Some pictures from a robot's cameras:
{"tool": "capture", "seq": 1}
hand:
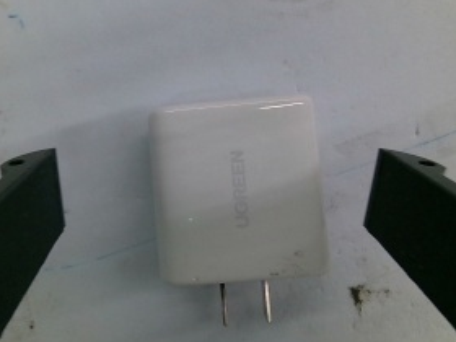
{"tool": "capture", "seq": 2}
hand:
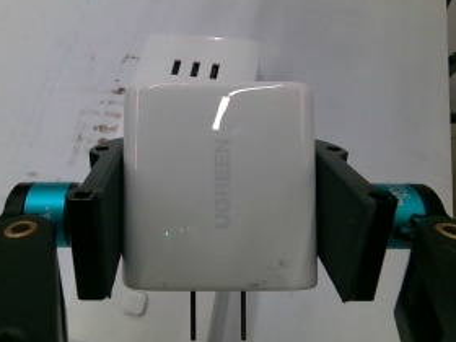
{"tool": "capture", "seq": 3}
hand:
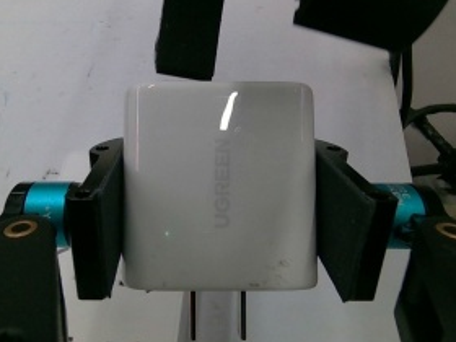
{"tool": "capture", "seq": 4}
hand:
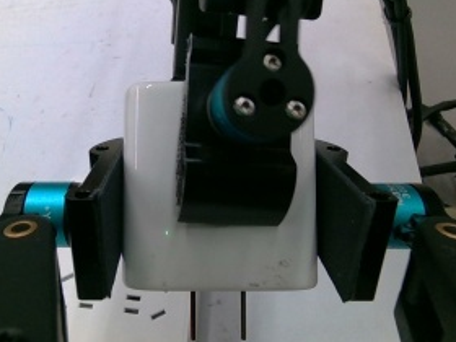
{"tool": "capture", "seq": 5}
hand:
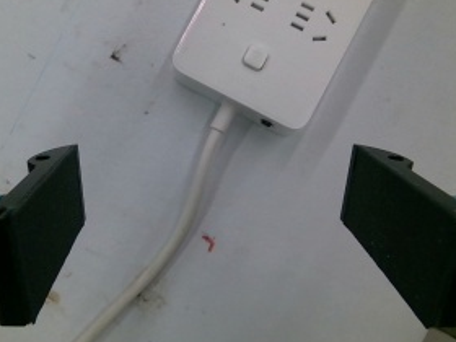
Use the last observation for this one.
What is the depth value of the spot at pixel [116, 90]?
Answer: 0.226 metres.
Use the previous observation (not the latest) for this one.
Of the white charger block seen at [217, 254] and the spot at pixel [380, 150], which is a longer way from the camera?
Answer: The spot at pixel [380, 150].
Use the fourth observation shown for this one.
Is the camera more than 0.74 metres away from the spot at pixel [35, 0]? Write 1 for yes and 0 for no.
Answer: 0
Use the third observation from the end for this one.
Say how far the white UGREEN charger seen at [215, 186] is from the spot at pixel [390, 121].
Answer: 0.220 metres.
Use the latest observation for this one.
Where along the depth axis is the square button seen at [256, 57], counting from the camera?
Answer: 0.202 metres.
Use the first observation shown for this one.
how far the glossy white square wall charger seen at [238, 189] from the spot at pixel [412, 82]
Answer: 0.077 metres.
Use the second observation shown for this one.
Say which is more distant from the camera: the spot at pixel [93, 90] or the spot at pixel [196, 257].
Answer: The spot at pixel [93, 90].
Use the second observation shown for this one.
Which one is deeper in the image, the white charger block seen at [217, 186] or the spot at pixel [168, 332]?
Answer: The spot at pixel [168, 332].
